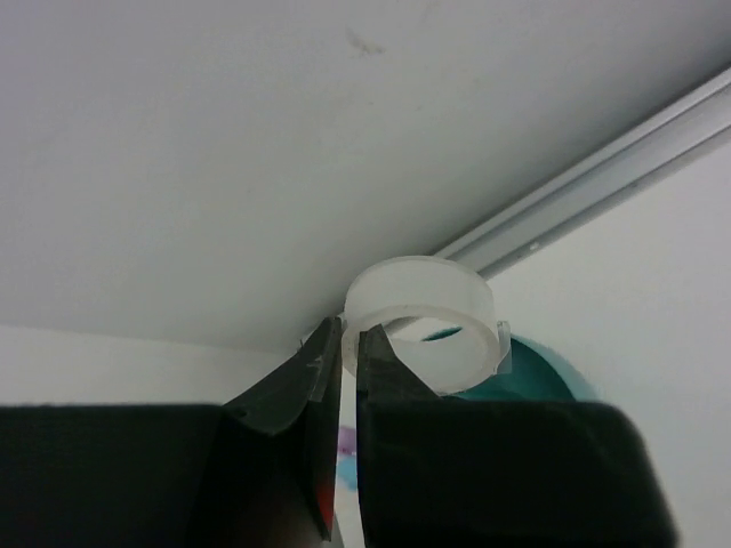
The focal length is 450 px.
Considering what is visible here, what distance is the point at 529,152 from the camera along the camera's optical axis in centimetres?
39.6

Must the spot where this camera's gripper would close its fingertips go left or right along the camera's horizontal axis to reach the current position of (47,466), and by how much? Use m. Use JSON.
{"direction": "left", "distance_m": 0.017}

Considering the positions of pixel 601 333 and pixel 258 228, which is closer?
pixel 601 333

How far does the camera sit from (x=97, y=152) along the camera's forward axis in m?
0.281

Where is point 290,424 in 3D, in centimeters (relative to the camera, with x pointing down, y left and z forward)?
(2.2, 1.0, 6.4)

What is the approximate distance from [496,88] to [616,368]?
0.225 metres

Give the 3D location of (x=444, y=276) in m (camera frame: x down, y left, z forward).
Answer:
(0.002, -0.025, 0.135)

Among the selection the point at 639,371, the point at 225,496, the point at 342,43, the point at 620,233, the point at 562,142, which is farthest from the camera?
the point at 562,142

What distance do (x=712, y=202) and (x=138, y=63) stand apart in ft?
1.264

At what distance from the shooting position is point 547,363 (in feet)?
1.170

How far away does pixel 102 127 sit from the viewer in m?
0.268

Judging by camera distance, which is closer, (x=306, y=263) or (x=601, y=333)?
(x=601, y=333)

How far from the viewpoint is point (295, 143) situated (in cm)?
31.8

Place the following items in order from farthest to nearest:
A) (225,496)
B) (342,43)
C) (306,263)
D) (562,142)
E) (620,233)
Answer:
(306,263) → (562,142) → (620,233) → (342,43) → (225,496)

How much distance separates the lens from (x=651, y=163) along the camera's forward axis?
36.2 cm

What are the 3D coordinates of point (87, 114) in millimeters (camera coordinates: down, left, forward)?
(-89, 160, 260)

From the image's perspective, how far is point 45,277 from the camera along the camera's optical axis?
361 mm

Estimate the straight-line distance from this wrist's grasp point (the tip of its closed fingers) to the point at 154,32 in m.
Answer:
0.192

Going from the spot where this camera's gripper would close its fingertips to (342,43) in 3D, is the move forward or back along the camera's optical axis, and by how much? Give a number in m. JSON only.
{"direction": "forward", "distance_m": 0.116}

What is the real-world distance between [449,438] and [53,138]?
314 millimetres

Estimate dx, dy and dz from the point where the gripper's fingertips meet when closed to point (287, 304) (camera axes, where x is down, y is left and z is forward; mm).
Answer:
(23, 80, 355)

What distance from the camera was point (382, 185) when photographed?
0.380m

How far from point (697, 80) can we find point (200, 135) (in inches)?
15.85

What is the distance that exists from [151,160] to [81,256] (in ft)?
0.384

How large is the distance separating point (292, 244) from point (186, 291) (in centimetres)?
11.5

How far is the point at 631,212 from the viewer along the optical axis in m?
0.347

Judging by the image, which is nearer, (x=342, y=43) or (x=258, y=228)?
(x=342, y=43)
